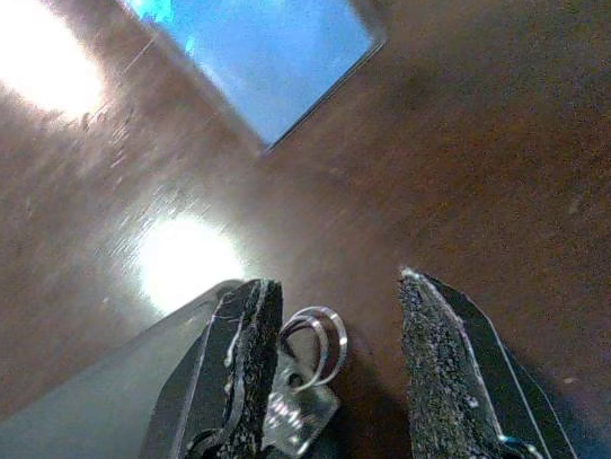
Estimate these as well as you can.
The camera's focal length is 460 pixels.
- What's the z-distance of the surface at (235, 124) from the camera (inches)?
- Around 6.3 inches
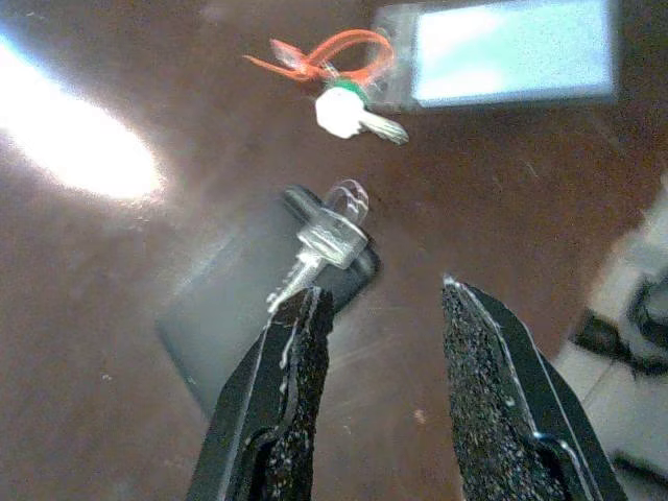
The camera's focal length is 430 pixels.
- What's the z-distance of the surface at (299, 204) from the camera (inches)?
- Around 7.9 inches
